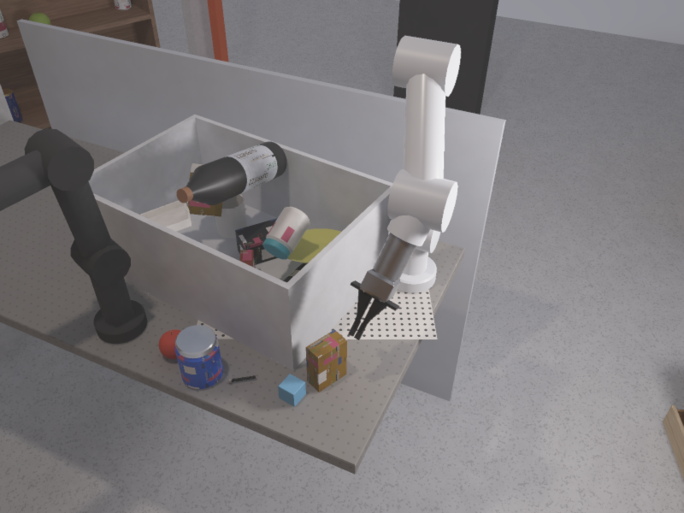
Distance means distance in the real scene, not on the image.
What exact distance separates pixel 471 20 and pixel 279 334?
271.6 centimetres

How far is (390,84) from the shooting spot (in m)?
4.141

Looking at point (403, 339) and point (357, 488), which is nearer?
point (403, 339)

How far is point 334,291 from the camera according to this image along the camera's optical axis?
49.55 inches

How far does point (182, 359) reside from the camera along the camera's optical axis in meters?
1.137

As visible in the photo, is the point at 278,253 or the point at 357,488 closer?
the point at 278,253

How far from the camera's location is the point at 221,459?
6.446ft

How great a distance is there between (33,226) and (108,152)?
380mm

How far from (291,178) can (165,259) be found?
0.389 m

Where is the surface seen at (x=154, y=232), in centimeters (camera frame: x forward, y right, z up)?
(123.3, -37.5, 4.9)

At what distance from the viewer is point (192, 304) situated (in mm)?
1308

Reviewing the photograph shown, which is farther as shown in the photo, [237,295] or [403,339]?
[403,339]

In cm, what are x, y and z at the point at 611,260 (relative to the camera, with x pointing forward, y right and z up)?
(274.2, 119.9, -1.7)

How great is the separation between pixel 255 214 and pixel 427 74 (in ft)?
2.372

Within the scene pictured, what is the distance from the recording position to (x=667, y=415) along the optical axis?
2043mm

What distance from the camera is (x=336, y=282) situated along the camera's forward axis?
124.9 cm

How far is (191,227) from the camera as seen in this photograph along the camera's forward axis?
62.16 inches

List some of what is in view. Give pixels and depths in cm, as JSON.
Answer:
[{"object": "bottle", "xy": [234, 174], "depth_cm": 131.6}, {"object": "mug", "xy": [232, 217], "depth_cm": 150.8}]
